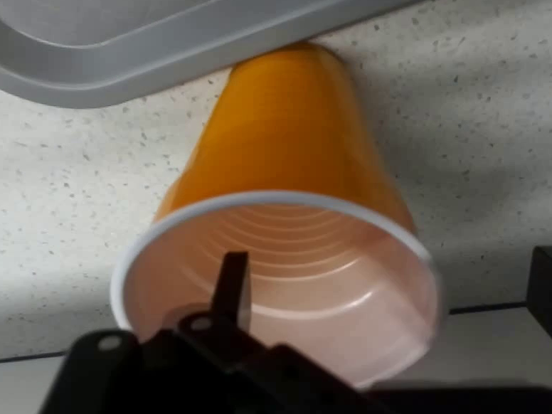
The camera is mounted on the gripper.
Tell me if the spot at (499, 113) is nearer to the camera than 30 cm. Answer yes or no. yes
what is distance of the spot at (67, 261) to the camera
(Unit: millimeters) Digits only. 316
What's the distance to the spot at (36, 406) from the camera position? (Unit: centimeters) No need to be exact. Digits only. 36
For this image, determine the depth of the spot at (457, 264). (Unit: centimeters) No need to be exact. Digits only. 30
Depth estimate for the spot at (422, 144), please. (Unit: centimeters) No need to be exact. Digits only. 25
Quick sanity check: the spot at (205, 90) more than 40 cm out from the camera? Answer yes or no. no
